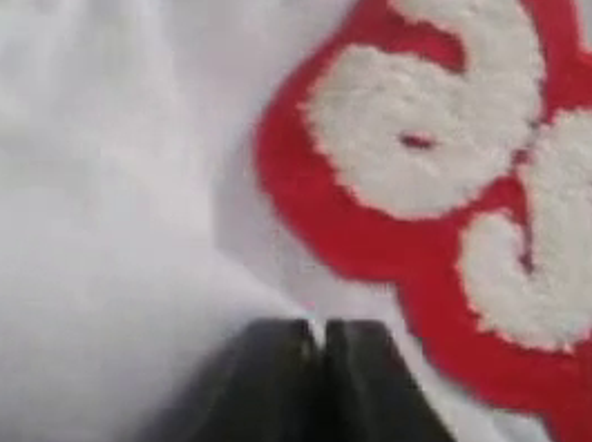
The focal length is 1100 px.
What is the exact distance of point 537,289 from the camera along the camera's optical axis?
0.196m

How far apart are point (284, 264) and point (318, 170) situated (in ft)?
0.055

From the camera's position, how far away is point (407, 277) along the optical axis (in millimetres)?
190

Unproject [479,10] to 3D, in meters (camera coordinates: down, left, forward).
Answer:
(-0.038, -0.033, 0.195)

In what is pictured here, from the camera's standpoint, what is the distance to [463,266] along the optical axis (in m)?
0.191

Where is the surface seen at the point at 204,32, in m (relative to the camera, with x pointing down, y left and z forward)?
(-0.032, 0.016, 0.187)

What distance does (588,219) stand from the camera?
0.654 ft

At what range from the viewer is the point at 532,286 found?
7.68 inches

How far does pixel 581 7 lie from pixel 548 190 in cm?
3.5

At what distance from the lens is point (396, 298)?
189 millimetres

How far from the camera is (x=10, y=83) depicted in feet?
0.581

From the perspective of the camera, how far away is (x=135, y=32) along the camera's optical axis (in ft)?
0.600

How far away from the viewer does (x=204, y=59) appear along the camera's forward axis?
0.186 metres

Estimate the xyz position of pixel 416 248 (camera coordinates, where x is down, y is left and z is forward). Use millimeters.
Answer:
(5, -21, 190)

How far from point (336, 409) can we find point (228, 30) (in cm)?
10.2
